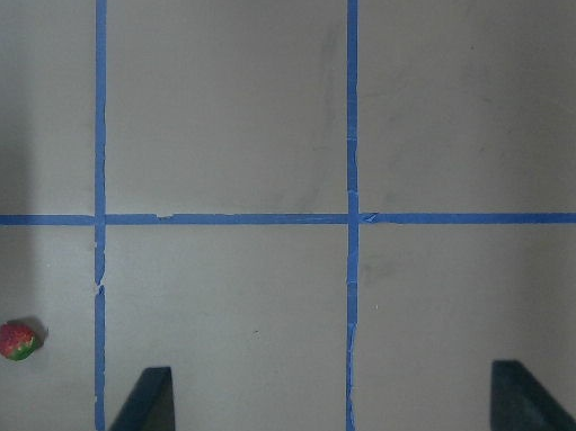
1. What's the along-axis gap between the gripper tips and the red strawberry at pixel (18, 341)?
To be level with the red strawberry at pixel (18, 341), the gripper must still advance 311 mm.
2. Would the gripper have to move left or right to meet the red strawberry at pixel (18, 341)?
With the gripper as reference, the red strawberry at pixel (18, 341) sits to the left.
